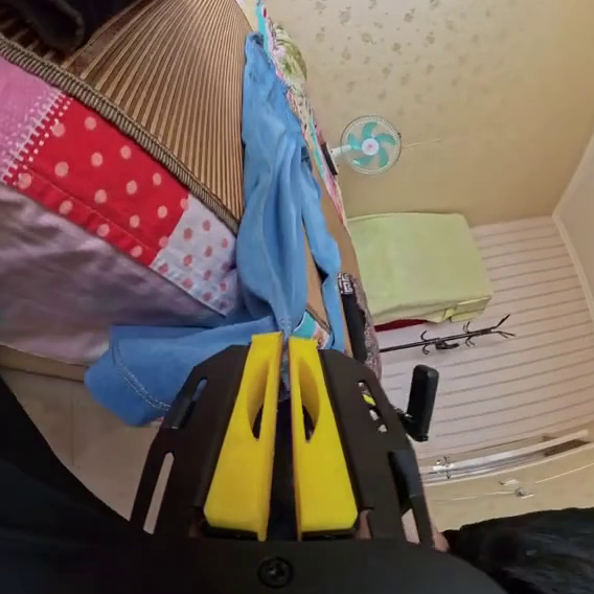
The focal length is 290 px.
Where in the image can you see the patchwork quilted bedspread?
(44,155)

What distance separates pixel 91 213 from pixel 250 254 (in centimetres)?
17.0

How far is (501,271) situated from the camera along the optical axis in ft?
10.015

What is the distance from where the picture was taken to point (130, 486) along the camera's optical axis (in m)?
0.738

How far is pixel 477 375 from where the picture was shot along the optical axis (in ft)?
9.195

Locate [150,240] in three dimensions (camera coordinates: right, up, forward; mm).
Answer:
(-123, 51, 231)

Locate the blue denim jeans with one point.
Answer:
[274,218]

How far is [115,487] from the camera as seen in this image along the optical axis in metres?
0.691

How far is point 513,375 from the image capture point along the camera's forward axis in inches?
105.63

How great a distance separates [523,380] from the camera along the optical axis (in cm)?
263.6

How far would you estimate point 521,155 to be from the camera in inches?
88.76

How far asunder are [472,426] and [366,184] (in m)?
2.713

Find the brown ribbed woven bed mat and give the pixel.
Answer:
(180, 71)

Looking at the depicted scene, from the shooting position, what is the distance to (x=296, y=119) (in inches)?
44.21

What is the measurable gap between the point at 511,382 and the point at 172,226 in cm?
359.7

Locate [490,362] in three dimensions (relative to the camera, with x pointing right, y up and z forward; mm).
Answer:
(2147, -644, 2799)

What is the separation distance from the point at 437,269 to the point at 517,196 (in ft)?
4.605

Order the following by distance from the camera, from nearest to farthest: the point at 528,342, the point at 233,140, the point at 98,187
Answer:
the point at 98,187, the point at 233,140, the point at 528,342

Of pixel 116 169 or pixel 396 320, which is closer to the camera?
pixel 116 169

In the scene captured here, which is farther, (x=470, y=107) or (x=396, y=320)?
(x=396, y=320)
